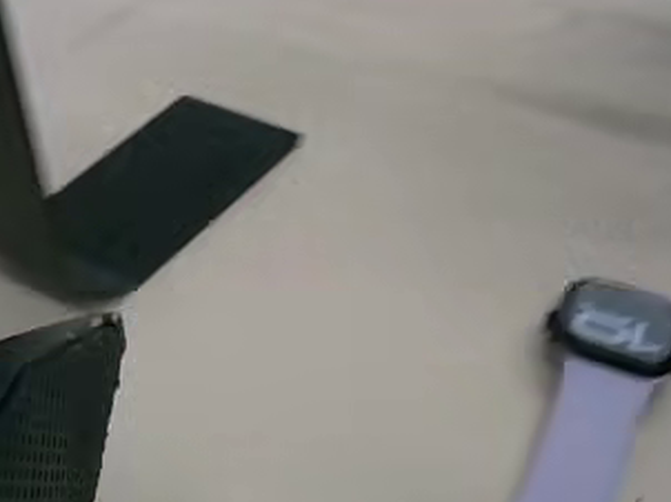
[request] What's the camera's distance to the surface at (x=478, y=496), in m? Return JSON.
[reply] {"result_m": 0.236}
[request] distance camera the surface at (x=145, y=298)
(Unit: m) Return JSON.
[reply] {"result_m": 0.294}
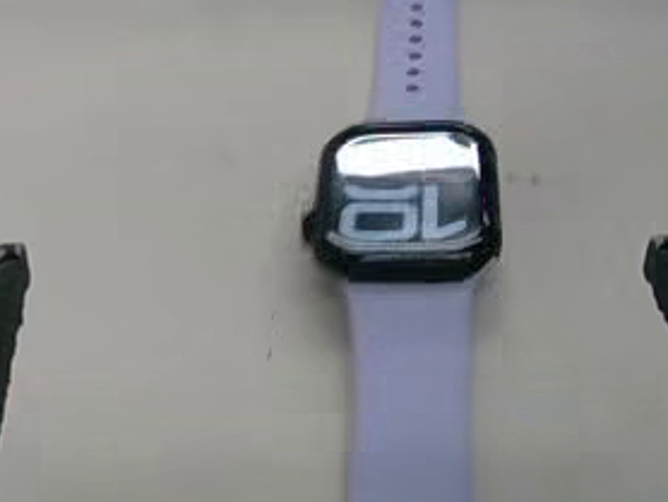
[request] What's the camera's distance to the surface at (x=349, y=323), in m? Return JSON.
[reply] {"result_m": 0.219}
[request] distance camera the surface at (x=400, y=78)
(Unit: m) Return JSON.
[reply] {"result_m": 0.281}
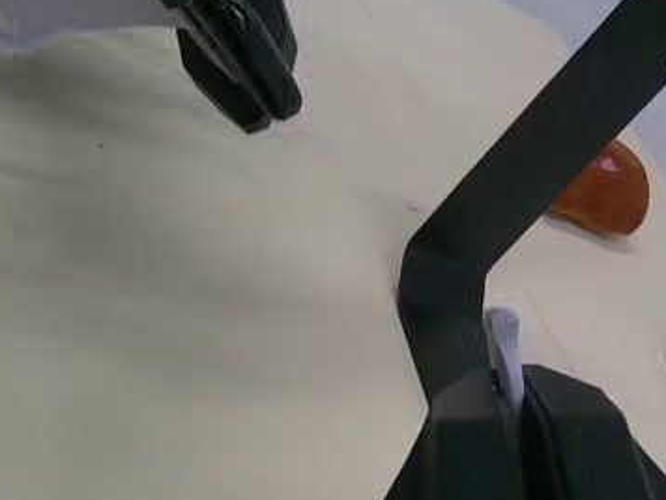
[request] What's the camera's distance to the surface at (x=622, y=49), in m? Return JSON.
[reply] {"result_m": 0.297}
[request] distance camera the surface at (x=494, y=401)
(Unit: m) Return JSON.
[reply] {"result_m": 0.078}
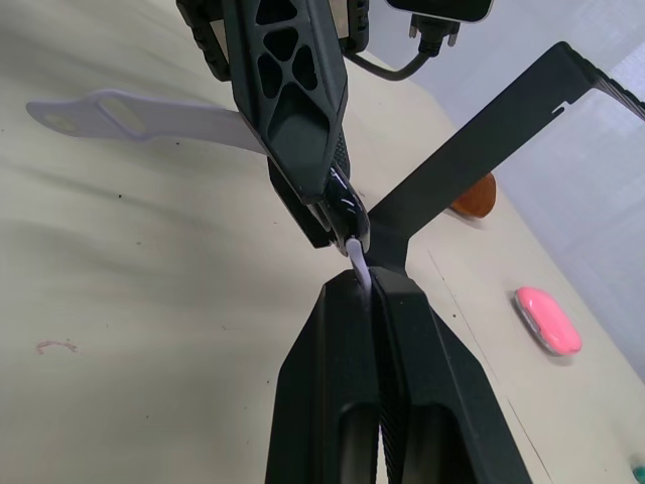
[request] What's the camera's distance to the surface at (x=525, y=104), in m? Return JSON.
[reply] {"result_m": 0.249}
[request] distance camera the surface at (x=321, y=206)
(Unit: m) Return JSON.
[reply] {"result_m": 0.094}
